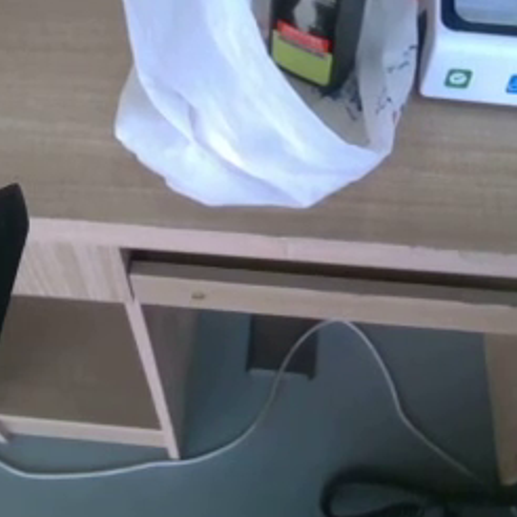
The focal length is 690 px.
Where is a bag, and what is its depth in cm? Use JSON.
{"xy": [249, 143], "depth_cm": 39.6}
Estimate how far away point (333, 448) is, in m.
1.06
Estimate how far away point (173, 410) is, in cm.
93.0
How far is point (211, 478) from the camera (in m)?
1.04
